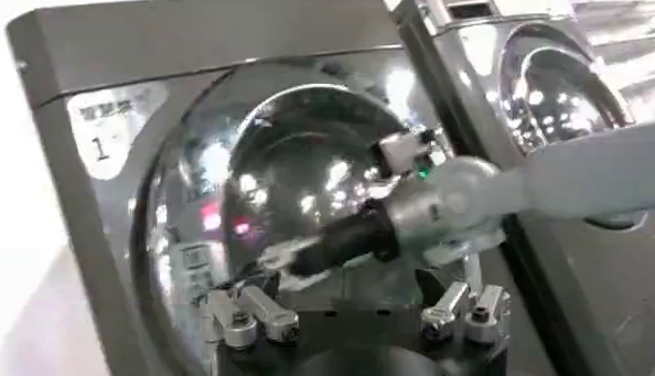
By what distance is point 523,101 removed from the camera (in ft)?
2.99

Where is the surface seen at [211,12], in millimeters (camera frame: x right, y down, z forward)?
(-189, -285, 599)

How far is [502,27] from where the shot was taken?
0.94 metres

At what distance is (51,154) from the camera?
484mm

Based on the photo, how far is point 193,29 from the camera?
57.8 centimetres

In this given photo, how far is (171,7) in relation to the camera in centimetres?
57.6

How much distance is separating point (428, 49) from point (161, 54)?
58.6 centimetres

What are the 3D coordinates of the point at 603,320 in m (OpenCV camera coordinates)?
(0.599, 0.287, 0.764)

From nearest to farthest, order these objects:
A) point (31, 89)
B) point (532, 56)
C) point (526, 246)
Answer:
1. point (31, 89)
2. point (526, 246)
3. point (532, 56)

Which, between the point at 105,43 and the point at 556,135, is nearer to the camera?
the point at 105,43

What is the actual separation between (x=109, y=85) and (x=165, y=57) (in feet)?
0.29

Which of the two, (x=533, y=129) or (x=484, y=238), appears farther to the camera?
(x=533, y=129)

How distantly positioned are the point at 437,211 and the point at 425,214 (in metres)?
0.01

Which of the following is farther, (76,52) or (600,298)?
(600,298)

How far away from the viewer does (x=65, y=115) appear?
485 millimetres

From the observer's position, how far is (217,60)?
0.58 metres

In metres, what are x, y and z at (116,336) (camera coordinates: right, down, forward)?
(-0.259, 0.183, 0.445)

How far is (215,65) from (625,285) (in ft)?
3.31

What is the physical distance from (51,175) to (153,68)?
0.20m

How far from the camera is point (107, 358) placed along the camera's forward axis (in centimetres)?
44.7

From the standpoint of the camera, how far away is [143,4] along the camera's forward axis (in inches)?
22.06

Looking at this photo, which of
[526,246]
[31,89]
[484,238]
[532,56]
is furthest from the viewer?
[532,56]

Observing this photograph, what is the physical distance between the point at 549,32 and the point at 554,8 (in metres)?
0.12
